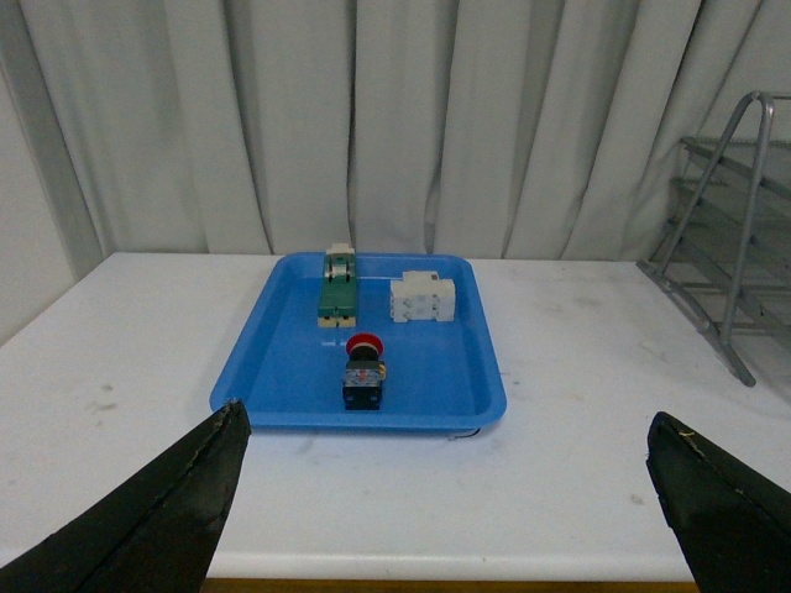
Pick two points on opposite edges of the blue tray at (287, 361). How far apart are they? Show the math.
True span ≈ 25.7 cm
Edges: (239, 339), (491, 345)
Span in the image = √((491 - 239)² + (345 - 339)²) = 252 px
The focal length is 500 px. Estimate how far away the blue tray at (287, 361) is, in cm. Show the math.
Distance from the camera = focal length × true span / span in the image = 500 × 25.7 / 252 = 51.0 cm
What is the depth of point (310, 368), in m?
0.517
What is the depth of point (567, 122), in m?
0.621
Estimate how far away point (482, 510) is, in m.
0.377
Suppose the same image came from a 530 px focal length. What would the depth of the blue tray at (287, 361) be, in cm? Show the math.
Distance from the camera = focal length × true span / span in the image = 530 × 25.7 / 252 = 54.1 cm
